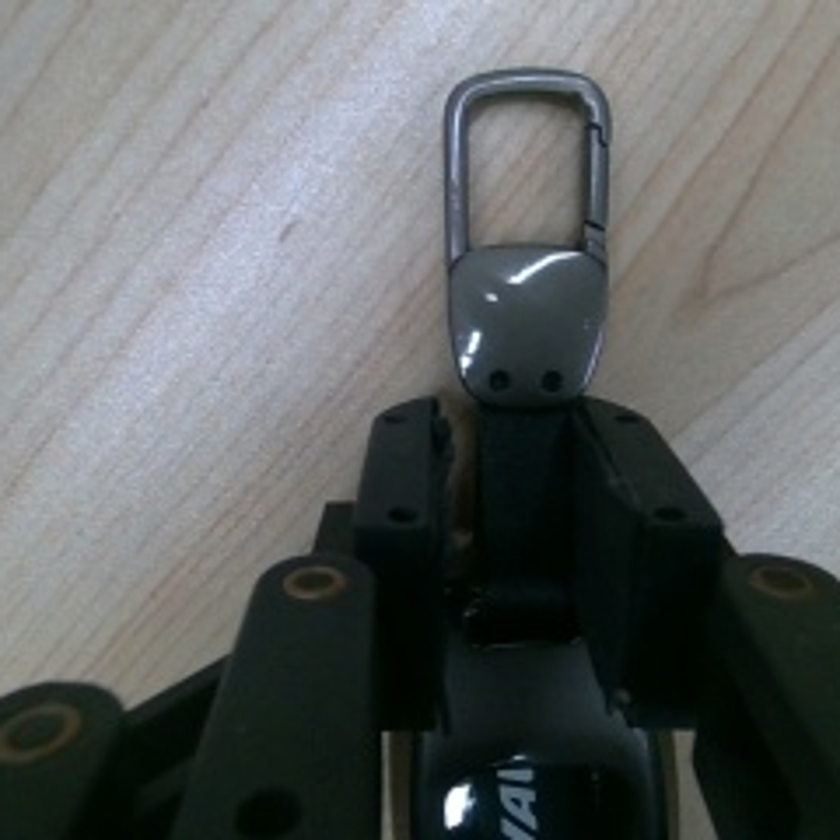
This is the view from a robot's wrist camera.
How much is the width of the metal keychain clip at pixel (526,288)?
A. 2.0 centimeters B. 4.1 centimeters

A.

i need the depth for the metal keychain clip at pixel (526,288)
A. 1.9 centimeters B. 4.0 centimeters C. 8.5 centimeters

C.

